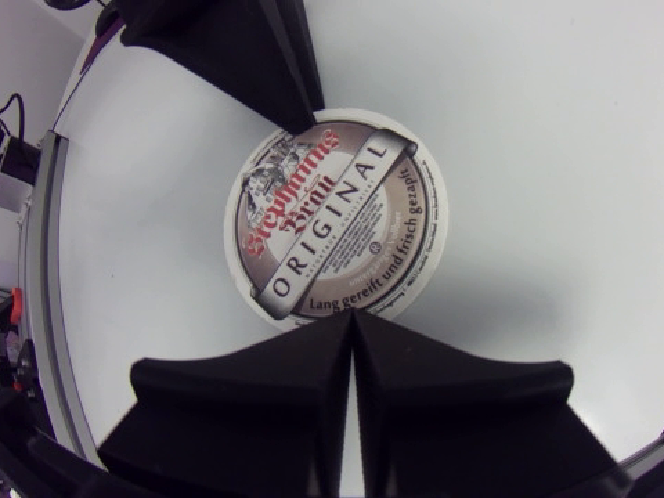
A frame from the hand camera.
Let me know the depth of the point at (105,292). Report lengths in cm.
18.7 centimetres.
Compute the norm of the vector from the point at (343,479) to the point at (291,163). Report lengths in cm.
14.1 centimetres.
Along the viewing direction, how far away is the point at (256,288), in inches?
5.2 inches.
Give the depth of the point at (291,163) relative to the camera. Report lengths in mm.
138 millimetres.
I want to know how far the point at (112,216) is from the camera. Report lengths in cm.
19.9 centimetres.
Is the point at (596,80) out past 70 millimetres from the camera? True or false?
True.
